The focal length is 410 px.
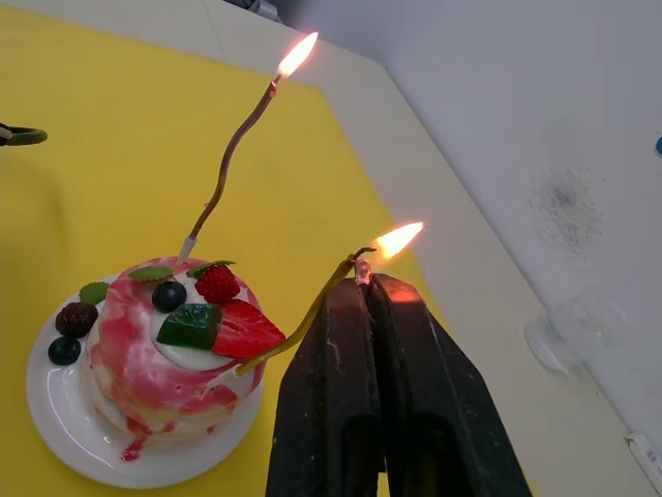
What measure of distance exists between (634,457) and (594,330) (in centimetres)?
17.5

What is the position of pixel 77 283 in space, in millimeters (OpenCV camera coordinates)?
(-155, 24, 241)

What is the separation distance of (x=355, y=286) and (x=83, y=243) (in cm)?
23.9

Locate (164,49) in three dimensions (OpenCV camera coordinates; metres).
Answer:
(-0.186, -0.218, 0.443)

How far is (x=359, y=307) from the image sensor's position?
77 millimetres

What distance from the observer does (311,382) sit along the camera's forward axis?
0.064 meters

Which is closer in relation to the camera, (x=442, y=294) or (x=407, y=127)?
(x=442, y=294)

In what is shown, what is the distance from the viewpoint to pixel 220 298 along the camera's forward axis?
0.614 ft

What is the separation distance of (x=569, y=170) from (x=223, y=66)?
0.505m

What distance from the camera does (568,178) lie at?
0.587m

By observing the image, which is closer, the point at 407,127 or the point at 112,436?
the point at 112,436

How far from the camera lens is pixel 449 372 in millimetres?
65

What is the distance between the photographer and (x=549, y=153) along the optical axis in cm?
60.8

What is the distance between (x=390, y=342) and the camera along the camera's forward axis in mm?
71

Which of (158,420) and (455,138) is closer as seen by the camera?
(158,420)

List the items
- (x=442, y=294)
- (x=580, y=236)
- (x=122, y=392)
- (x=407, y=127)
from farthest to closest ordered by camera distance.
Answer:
1. (x=407, y=127)
2. (x=580, y=236)
3. (x=442, y=294)
4. (x=122, y=392)

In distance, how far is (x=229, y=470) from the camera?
0.738 ft

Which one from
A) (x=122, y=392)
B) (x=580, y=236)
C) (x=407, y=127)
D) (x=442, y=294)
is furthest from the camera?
(x=407, y=127)

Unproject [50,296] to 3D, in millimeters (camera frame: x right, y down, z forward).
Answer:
(-163, 30, 229)

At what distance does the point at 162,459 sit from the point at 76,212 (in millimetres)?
171

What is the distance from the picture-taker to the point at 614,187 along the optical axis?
0.542 m

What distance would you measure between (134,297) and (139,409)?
4.8cm
